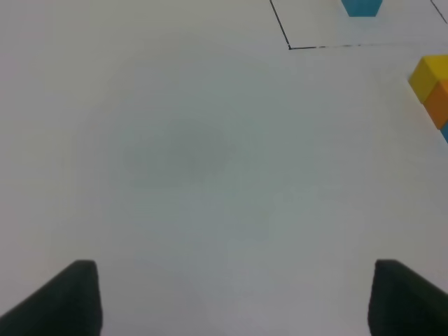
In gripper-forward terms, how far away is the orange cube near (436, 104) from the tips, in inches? approx. 14.0 in
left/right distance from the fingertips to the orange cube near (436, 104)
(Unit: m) 0.226 m to the right
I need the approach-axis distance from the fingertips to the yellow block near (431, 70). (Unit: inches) approx. 14.5 in
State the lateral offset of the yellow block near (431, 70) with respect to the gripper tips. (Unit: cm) 22.0 cm to the right
